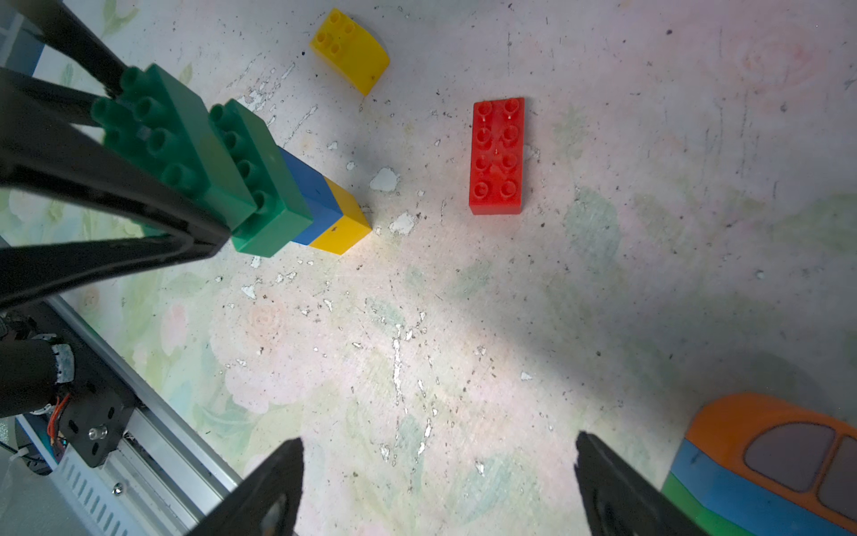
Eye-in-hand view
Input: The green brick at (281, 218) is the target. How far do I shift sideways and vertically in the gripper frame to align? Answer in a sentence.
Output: The alignment correction needed for the green brick at (281, 218) in the gripper's own frame is 0.068 meters left and 0.050 meters up.
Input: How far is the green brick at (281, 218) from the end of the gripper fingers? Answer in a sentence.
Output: From the fingertips, the distance to the green brick at (281, 218) comes to 0.108 meters.
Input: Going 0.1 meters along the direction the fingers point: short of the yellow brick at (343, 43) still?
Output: yep
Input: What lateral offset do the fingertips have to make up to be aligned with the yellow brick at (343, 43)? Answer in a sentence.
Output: The left-right offset of the yellow brick at (343, 43) with respect to the end effector is 0.067 meters left.
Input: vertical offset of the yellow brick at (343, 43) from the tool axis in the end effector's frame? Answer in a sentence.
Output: On the wrist cam picture, the yellow brick at (343, 43) is away from where the fingers aim, vertically, by 0.131 meters up.
